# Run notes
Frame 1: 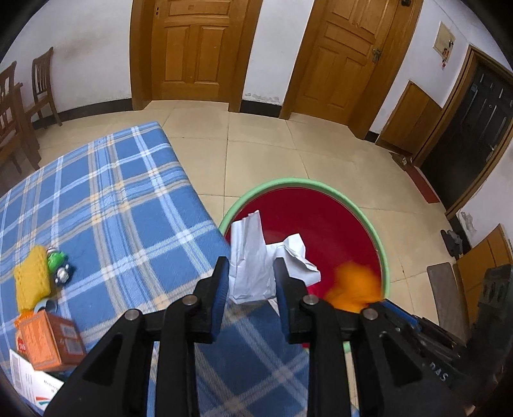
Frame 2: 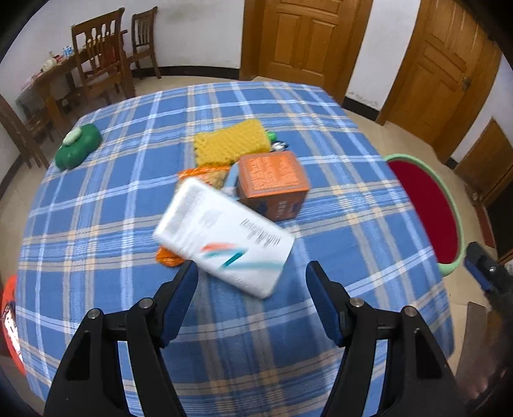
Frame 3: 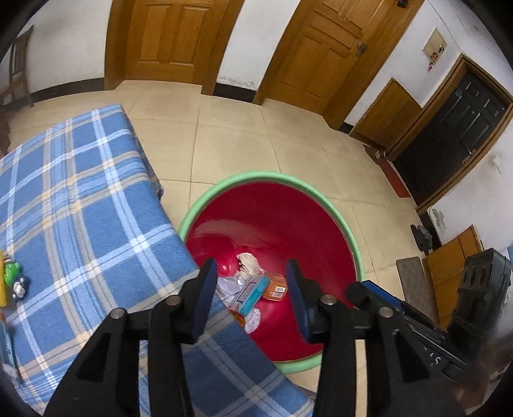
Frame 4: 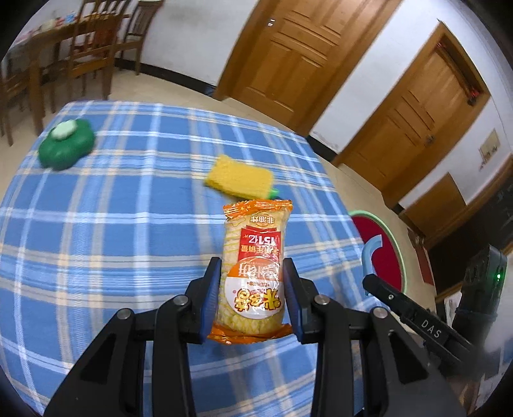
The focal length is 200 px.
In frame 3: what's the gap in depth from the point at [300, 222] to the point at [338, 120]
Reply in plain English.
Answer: It's 146.5 centimeters deeper.
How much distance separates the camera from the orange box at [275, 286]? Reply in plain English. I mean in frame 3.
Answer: Depth: 37.1 centimeters.
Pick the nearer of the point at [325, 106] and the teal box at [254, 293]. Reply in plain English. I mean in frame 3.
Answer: Going with the teal box at [254, 293].
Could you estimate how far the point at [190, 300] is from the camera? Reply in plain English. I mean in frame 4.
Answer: Depth: 7.6 centimeters.
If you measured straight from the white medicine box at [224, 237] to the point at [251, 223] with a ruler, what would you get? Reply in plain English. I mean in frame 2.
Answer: Looks like 2.3 centimeters.
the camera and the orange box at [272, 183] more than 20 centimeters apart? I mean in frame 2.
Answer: No
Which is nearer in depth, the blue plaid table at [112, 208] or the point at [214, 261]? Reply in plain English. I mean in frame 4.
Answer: The point at [214, 261].
